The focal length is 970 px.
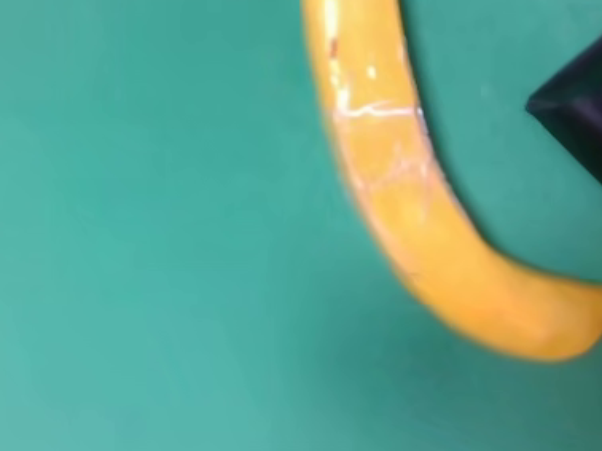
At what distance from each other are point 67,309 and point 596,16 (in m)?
0.220

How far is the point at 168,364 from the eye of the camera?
0.357m

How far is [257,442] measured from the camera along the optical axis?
0.364 meters

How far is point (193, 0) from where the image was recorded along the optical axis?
0.343 m

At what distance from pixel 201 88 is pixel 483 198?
0.111m

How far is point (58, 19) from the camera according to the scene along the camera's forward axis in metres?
0.339

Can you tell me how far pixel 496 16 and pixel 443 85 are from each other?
0.031 metres

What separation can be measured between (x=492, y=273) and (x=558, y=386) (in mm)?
60

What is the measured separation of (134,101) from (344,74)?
77mm

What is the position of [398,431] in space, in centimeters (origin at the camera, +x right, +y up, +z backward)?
(3.6, -7.6, -36.8)

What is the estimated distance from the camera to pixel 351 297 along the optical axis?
14.22 inches

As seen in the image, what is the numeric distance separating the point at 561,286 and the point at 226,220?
0.123 m

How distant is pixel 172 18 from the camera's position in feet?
1.125

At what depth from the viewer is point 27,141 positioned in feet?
1.126

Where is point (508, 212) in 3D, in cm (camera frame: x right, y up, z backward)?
(7.6, 0.5, -36.3)

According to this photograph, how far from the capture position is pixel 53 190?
346mm

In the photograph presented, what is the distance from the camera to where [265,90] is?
1.146ft

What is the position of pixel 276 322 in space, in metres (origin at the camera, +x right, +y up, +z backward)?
(-0.009, -0.036, -0.360)
